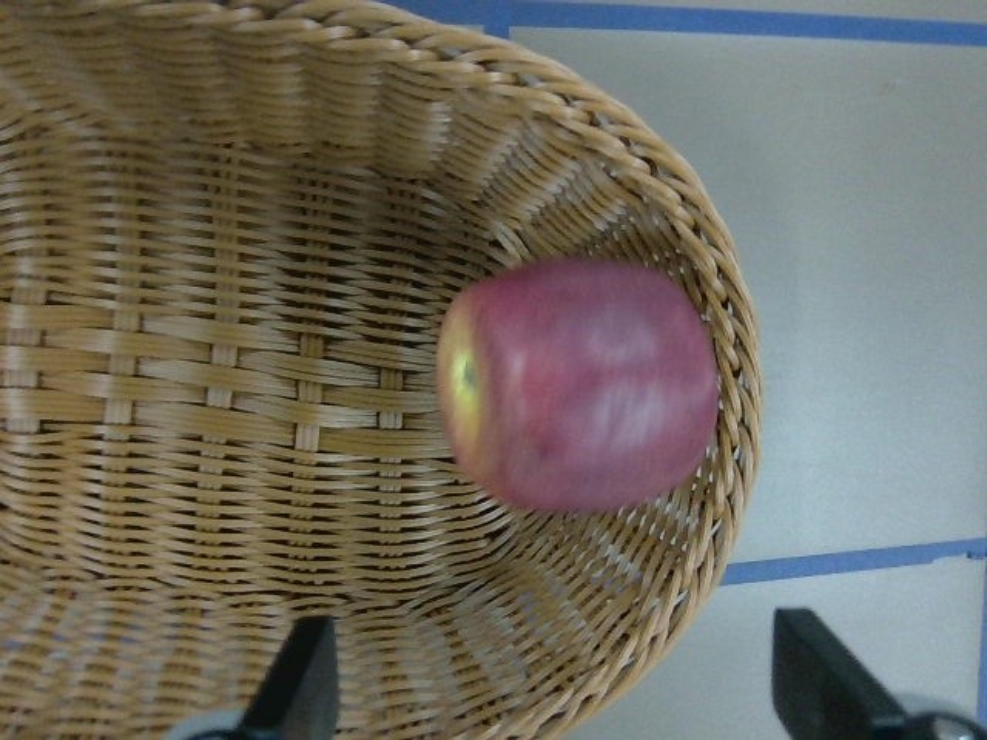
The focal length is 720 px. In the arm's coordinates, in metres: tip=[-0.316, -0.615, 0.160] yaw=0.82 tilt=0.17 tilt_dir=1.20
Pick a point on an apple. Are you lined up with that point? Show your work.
Apple: pixel (577, 335)
Spot straight below the gripper: (476, 496)
Offset right in the picture ≈ 0.024 m
Offset up in the picture ≈ 0.065 m
Picture right, in the arm's axes = (cos(yaw), sin(yaw)) = (cos(0.82), sin(0.82)) = (0.682, 0.731)
Picture up, in the arm's axes = (-sin(yaw), cos(yaw)) = (-0.731, 0.682)
Move = offset right * picture right + offset up * picture up = 0.024 * (0.682, 0.731) + 0.065 * (-0.731, 0.682) = (-0.031, 0.062) m
New position = tip + move = (-0.316, -0.615) + (-0.031, 0.062) = (-0.347, -0.553) m
Length of the move = sqrt((-0.031)^2 + 0.062^2) = 0.069 m
Lined up (within 0.02 m)? 0.069 >= 0.02, so no
